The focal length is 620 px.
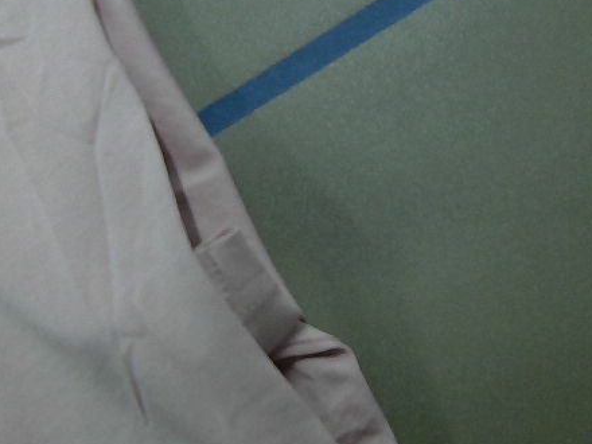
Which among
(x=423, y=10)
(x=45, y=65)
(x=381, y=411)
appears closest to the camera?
(x=381, y=411)

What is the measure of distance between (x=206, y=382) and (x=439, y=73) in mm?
111

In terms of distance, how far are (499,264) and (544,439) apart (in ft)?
0.151

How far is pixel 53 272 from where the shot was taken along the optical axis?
0.196m

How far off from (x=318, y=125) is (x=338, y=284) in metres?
0.049

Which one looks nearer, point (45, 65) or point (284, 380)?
point (284, 380)

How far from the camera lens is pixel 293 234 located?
0.183 m

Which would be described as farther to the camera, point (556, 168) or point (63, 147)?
point (63, 147)

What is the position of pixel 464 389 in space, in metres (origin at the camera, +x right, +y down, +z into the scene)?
(0.044, 0.044, 0.160)

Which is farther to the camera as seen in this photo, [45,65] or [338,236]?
[45,65]

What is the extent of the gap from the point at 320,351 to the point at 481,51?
0.099m

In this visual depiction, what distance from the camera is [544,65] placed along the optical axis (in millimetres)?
175

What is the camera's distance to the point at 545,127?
17.0 centimetres

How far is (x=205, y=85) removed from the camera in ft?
0.665

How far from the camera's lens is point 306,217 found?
18.3 cm

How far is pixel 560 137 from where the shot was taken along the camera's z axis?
16.9 cm

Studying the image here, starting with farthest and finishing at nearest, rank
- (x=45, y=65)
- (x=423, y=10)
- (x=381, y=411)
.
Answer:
(x=45, y=65), (x=423, y=10), (x=381, y=411)

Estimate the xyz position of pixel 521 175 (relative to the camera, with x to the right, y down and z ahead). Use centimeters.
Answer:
(6.3, -1.3, 16.9)

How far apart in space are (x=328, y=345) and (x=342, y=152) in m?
0.057

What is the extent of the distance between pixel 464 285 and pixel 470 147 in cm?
4.0

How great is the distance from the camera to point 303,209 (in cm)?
18.4

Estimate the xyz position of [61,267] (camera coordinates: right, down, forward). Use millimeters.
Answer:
(-71, 14, 195)

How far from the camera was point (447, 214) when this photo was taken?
172 millimetres
